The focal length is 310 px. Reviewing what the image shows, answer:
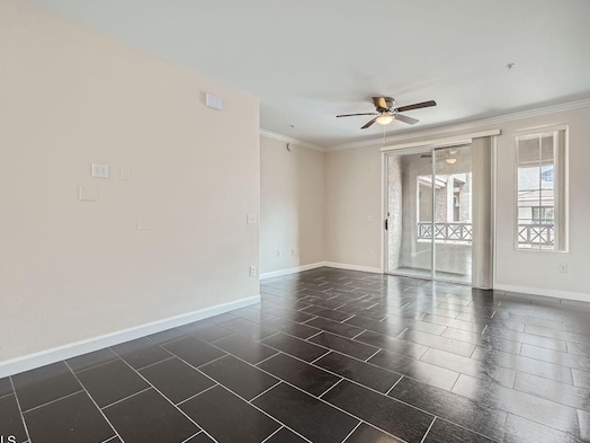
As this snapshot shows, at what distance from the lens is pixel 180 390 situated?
6.71ft

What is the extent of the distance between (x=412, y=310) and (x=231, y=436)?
2.77m

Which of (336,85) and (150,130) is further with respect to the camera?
(336,85)

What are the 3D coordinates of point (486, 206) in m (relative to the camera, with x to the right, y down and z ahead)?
(3.03, -0.23, 4.80)

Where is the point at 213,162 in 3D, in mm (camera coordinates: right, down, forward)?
(-944, -676, 3528)

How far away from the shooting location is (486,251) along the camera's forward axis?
4.77 meters

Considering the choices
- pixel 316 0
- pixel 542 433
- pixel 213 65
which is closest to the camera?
pixel 542 433

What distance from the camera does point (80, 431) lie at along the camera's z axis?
5.43ft

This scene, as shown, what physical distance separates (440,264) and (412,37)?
418cm

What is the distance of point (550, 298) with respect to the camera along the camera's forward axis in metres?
4.27

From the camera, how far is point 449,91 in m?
3.82

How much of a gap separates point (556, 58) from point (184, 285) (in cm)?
441

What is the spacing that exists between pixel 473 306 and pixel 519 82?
2740mm

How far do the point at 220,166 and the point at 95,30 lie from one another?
5.28 feet

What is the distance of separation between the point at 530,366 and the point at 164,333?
3180mm

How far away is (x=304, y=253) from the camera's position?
21.4ft

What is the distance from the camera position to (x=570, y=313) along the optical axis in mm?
3571

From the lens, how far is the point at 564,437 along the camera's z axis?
1.58 m

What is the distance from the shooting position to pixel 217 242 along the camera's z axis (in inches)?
141

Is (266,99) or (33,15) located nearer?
(33,15)

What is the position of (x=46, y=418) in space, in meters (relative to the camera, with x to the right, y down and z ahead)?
(-1.43, 1.13, 1.75)

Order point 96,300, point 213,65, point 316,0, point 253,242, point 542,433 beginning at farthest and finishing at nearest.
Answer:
point 253,242
point 213,65
point 96,300
point 316,0
point 542,433

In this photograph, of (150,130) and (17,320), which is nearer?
(17,320)
